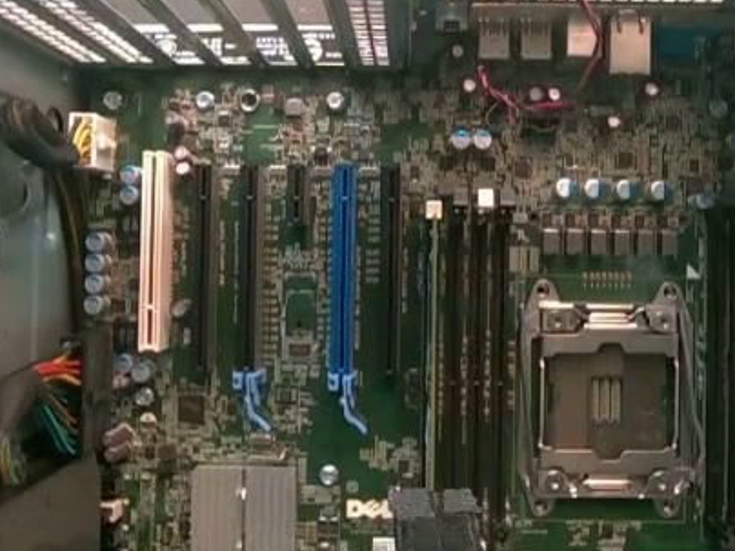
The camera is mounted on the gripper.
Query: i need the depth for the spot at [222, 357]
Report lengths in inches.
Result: 12.7 in, roughly.
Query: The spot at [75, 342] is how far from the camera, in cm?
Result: 30.4 cm from the camera.
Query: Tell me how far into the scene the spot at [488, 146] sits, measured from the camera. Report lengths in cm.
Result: Estimated at 30.7 cm.
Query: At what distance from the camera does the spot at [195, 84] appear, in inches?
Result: Approximately 12.7 in.
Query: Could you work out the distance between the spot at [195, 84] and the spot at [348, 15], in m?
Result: Around 0.108 m.
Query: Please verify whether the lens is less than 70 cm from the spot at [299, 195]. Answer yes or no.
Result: yes
